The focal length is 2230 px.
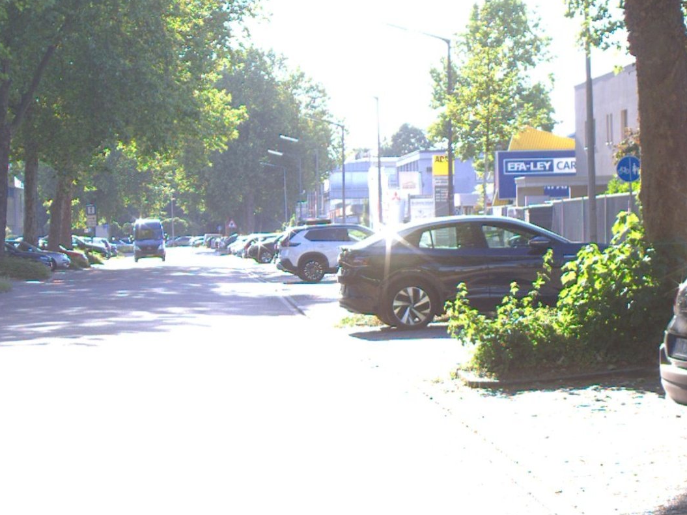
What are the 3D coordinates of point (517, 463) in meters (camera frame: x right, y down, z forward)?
(1.10, 1.30, 14.23)

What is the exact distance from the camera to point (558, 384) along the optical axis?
64.3 ft

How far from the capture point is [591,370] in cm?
1984

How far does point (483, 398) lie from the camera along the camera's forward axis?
19213 millimetres

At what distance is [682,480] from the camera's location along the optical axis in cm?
1285

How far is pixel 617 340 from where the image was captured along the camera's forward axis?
20.3 m

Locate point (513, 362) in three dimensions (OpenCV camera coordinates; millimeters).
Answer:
(1534, 941, 20294)

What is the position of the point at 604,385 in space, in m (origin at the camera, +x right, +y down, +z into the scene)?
(2.26, 1.10, 19.47)

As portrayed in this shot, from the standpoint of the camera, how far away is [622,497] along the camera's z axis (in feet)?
40.8

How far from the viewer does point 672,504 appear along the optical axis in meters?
12.0

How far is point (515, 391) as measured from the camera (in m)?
19.5

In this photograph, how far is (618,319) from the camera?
66.3ft
